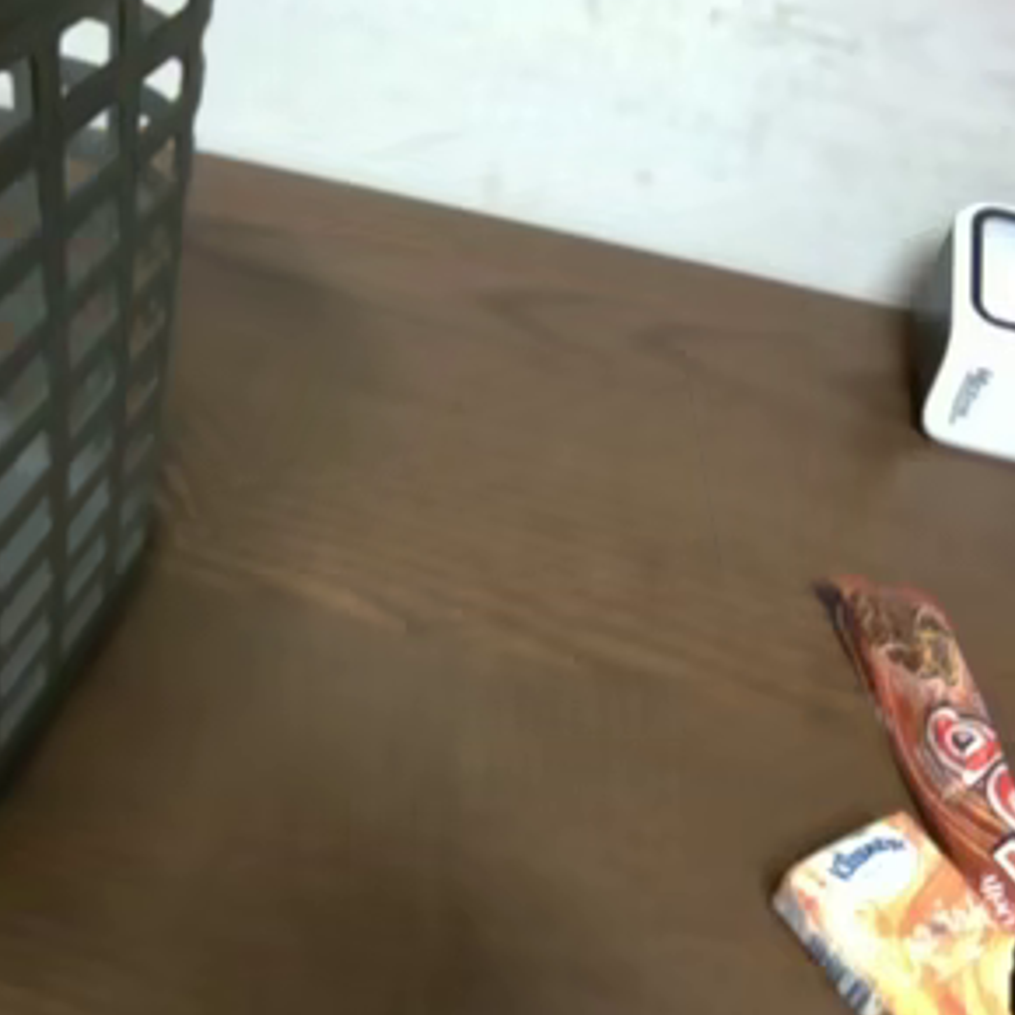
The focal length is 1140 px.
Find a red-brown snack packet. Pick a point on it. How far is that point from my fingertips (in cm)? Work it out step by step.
Where the fingertips would meet: at (458, 936), depth: about 9.5 cm
Red-brown snack packet: at (901, 642), depth: about 44.9 cm
Ahead = object depth - fingertip depth = 44.9 - 9.5 = 35.4 cm
Right of the fingertips: about 17.2 cm
Down from the fingertips: about 0.9 cm
Total distance = sqrt(ahead^2 + right^2 + down^2) = sqrt(35.4^2 + 17.2^2 + 0.9^2) = 39.4 cm
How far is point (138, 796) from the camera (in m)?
0.370
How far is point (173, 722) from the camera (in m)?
0.391
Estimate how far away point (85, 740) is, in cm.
38.1
